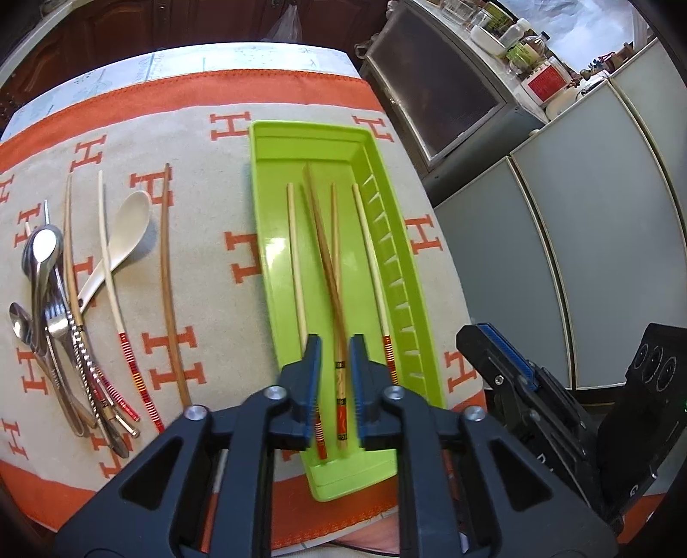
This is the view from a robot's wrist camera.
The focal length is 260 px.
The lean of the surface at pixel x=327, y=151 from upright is 15°.
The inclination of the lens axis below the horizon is 64°.
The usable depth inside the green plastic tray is 0.044 meters.
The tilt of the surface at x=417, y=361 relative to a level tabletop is 83°.
